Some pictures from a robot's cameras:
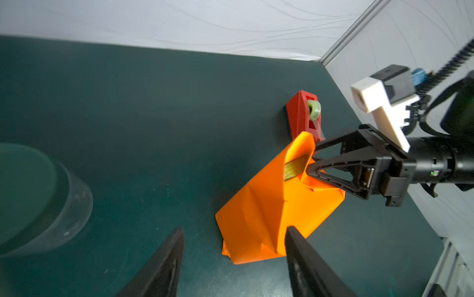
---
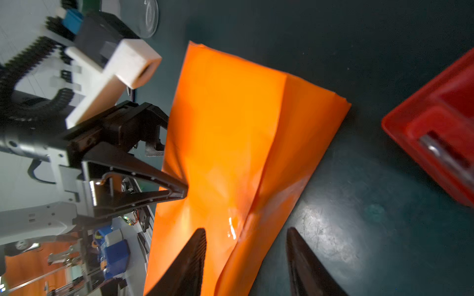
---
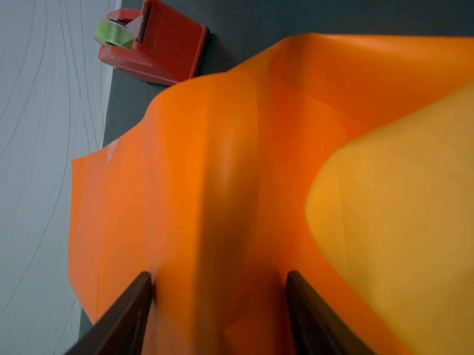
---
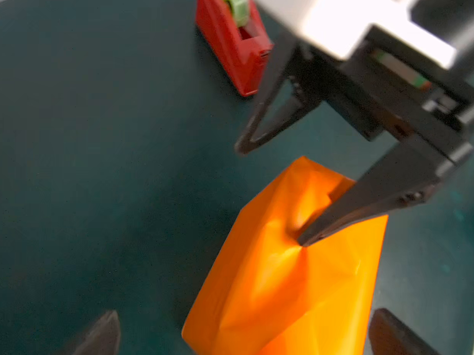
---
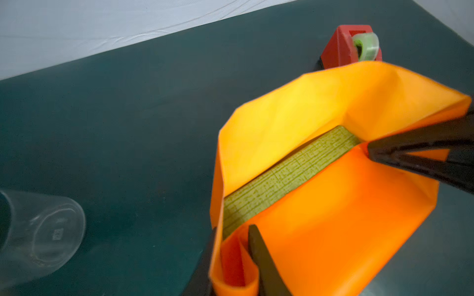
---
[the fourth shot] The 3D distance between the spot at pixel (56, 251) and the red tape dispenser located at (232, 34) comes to 30 centimetres.
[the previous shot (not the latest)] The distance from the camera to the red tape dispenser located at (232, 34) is 33 centimetres.
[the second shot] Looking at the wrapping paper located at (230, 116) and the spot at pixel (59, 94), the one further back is the spot at pixel (59, 94).
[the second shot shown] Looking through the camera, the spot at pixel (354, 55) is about 13 centimetres away.
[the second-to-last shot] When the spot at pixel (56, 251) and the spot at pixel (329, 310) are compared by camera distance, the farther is the spot at pixel (56, 251).
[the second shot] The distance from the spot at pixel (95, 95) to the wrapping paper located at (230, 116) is 12 centimetres.
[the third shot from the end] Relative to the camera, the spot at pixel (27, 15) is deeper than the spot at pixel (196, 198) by 25 centimetres.
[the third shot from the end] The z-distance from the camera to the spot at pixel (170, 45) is 18 centimetres.
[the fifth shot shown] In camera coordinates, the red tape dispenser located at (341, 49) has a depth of 29 centimetres.
